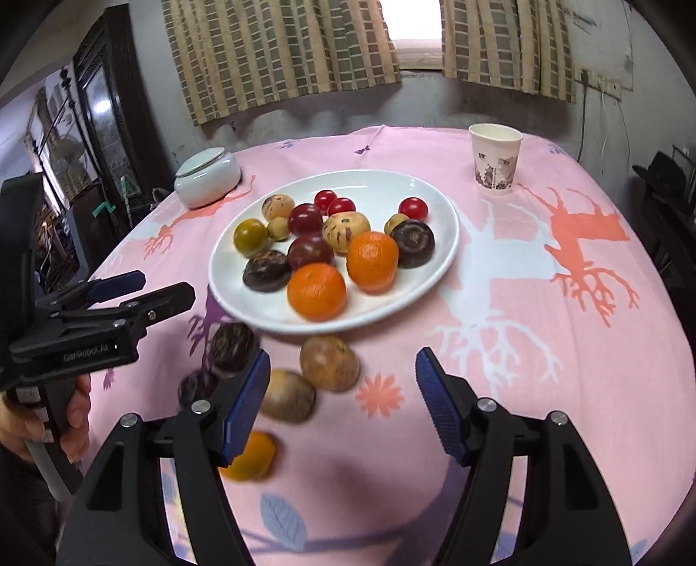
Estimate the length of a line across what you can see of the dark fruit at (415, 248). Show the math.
Physical span ~ 4.2 cm
Opposite edges: (408, 220), (420, 265)
Span in the image = sqrt((420 - 408)**2 + (265 - 220)**2) = 47 px
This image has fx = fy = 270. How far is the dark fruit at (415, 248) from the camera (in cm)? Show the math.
Depth = focal length * physical span / span in the image = 270 * 4.2 / 47 = 24.1 cm
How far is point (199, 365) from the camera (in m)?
0.208
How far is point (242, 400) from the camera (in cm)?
8.0
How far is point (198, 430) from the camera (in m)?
0.060
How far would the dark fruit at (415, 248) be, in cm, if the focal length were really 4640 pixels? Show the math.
Depth = focal length * physical span / span in the image = 4640 * 4.2 / 47 = 414.6 cm
